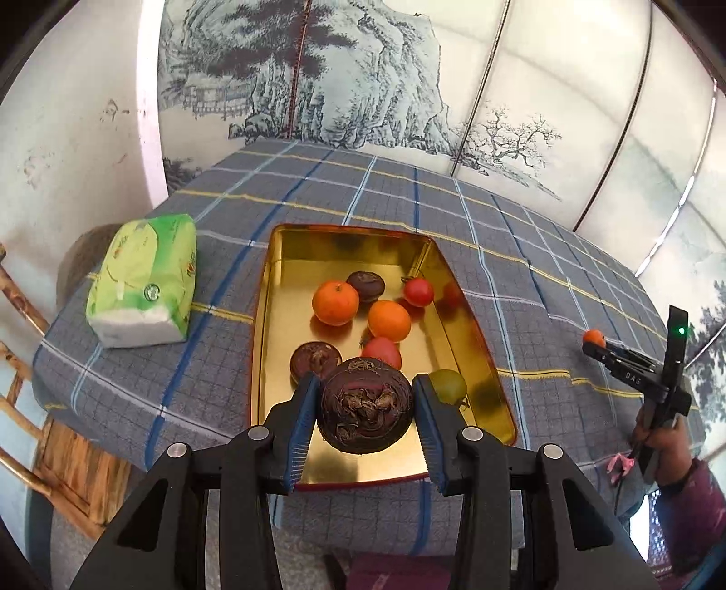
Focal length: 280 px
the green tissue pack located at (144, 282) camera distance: 18.0 cm
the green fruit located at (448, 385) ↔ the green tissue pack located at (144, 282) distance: 26.1 cm
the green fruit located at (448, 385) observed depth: 19.8 cm
